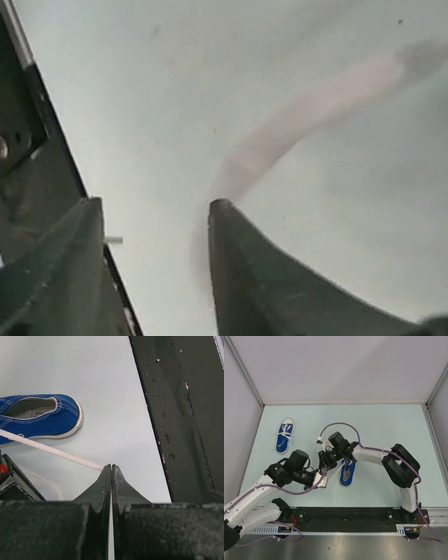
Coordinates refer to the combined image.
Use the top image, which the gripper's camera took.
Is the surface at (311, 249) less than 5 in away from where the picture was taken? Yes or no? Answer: No
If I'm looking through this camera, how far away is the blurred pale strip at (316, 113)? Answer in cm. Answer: Roughly 20.0 cm from the viewpoint.
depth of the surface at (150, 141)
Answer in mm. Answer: About 262 mm from the camera.
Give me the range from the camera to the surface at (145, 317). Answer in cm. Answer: 29.3 cm, roughly.
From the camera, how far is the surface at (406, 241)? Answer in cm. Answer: About 18.8 cm from the camera.
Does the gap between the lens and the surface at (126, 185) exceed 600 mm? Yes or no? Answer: No
